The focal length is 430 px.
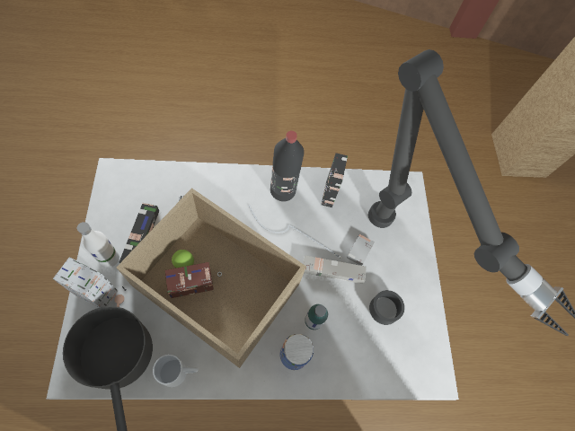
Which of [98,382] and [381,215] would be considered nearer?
[98,382]

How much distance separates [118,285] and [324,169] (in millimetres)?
767

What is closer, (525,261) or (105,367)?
(105,367)

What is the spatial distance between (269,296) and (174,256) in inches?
12.05

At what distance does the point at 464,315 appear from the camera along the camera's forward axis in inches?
89.88

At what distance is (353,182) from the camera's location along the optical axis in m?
1.497

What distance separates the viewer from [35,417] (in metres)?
1.914

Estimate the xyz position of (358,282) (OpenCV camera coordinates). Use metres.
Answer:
(0.218, 0.207, 1.333)

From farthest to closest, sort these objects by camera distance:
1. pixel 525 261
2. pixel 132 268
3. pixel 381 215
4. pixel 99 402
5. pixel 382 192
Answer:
pixel 525 261
pixel 99 402
pixel 381 215
pixel 382 192
pixel 132 268

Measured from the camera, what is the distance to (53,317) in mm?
2102

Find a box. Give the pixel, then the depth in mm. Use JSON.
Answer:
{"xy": [360, 250], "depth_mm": 1363}

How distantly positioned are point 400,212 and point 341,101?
5.126 ft

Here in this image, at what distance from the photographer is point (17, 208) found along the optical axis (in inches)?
91.63

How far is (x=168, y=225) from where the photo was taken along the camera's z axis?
4.024ft

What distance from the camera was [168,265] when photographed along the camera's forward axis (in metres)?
1.311

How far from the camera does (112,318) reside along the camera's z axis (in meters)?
1.226

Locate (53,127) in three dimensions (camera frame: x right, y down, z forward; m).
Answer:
(-1.393, -0.527, 2.568)

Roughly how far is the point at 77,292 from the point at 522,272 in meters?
1.078

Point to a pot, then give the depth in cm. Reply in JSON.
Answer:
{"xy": [108, 353], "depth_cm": 118.8}
